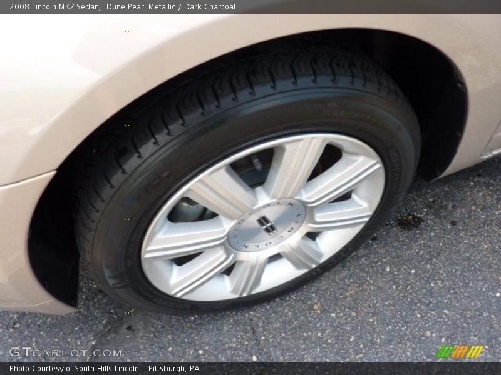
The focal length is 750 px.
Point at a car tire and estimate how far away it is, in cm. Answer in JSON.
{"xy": [215, 140], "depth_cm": 115.6}
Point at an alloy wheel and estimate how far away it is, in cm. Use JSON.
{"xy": [263, 217], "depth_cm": 134.6}
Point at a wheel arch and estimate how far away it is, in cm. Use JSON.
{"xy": [376, 44], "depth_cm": 134.9}
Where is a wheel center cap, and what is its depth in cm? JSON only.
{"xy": [267, 225], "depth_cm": 136.8}
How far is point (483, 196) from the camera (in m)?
1.683
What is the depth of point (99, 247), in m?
1.251
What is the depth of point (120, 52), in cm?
102.1
